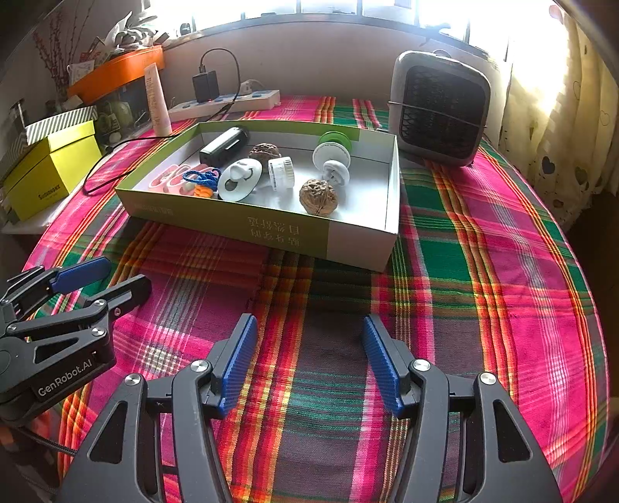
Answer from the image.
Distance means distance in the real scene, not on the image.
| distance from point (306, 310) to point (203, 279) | 7 centimetres |
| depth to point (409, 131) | 22 centimetres |
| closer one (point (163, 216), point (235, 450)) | point (235, 450) |
